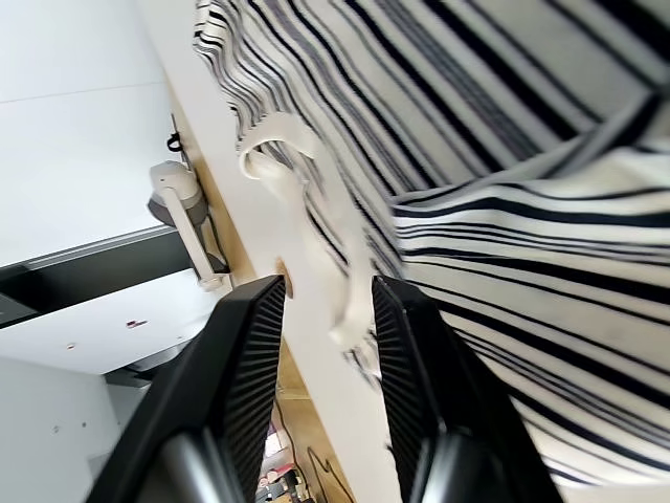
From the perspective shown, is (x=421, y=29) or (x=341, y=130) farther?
(x=341, y=130)

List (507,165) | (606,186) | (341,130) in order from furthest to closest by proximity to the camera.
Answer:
(341,130) → (507,165) → (606,186)

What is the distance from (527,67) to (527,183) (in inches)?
0.94

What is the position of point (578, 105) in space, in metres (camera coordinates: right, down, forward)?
(0.047, -0.032, 0.061)

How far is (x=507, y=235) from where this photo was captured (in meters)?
0.078

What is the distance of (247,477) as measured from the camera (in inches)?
2.56

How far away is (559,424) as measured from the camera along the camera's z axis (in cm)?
7.7

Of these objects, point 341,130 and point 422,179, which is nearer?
point 422,179

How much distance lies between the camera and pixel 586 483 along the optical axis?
76 millimetres

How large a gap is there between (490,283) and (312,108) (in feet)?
0.360

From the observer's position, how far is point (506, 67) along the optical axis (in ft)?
0.230

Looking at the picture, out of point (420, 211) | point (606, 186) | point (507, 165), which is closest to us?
point (606, 186)

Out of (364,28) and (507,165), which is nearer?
(507,165)

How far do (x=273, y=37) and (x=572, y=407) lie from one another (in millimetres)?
186

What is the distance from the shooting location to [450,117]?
86 millimetres

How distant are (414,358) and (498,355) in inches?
1.70

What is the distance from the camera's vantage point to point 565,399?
0.075 metres

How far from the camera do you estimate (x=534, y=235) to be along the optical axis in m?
0.072

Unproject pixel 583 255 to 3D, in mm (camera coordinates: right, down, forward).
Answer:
(51, -3, 65)

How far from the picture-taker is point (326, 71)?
12.9cm

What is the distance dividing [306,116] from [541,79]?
0.355 ft

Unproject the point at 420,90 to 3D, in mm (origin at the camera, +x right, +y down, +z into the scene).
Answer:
(24, -52, 92)
